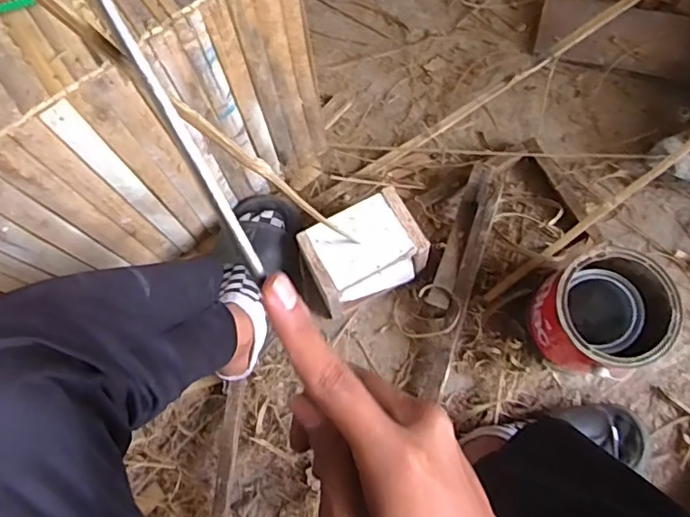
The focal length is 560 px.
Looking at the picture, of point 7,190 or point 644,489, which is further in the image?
point 7,190

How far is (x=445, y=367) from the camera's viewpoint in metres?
0.81

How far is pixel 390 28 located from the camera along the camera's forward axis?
1.06 metres

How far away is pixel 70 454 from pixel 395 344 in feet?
1.80

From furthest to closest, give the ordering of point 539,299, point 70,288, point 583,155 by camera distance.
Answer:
point 583,155 → point 539,299 → point 70,288

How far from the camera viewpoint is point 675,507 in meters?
0.42

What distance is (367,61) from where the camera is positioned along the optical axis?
1033mm

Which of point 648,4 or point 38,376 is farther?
point 648,4

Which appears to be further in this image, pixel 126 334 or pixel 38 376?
pixel 126 334

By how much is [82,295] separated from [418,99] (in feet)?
2.37

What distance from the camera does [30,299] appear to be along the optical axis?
15.12 inches

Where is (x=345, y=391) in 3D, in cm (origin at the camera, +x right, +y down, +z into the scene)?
(0.0, 5.3, 22.7)

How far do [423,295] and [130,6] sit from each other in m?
0.52

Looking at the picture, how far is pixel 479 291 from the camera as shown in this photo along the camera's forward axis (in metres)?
0.82

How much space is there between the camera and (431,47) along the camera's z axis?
1.01 meters

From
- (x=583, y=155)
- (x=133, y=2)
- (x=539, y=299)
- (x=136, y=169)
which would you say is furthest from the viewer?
(x=583, y=155)

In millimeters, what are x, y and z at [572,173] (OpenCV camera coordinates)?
(373, -140, 926)

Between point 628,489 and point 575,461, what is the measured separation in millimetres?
79

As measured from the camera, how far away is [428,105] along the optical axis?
990mm

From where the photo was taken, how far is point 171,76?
0.56m

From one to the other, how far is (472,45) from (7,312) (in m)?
0.90

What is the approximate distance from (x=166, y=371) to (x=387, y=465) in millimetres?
323

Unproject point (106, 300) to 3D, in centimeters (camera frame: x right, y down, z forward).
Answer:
(-19.4, 3.4, 45.9)
